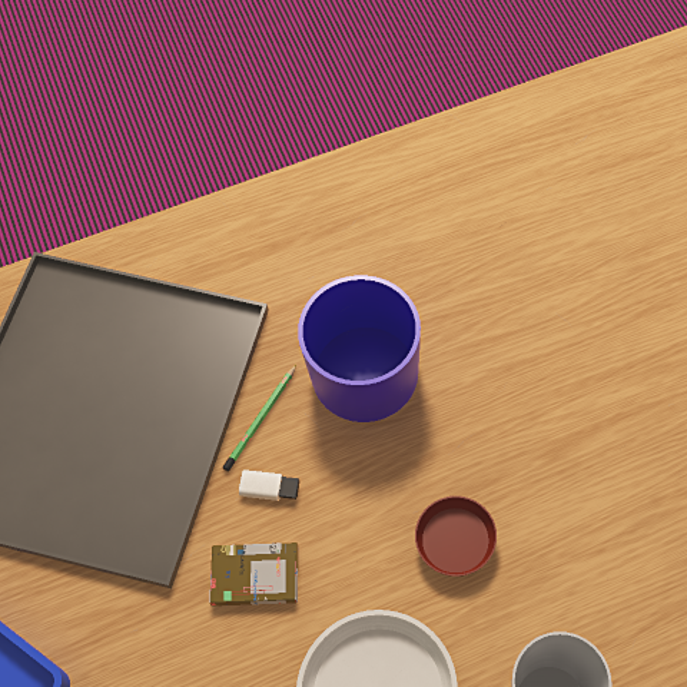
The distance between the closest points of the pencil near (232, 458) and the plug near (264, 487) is 0.012 m.
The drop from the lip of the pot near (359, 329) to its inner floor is 0.089 m.
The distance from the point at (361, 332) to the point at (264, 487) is 0.174 m.
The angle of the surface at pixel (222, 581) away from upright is 90 degrees.
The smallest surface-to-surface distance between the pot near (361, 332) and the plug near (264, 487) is 0.069 m.
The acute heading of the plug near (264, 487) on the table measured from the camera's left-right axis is 9 degrees.
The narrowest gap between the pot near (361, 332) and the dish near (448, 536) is 0.095 m.
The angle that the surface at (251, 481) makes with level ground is 1 degree.
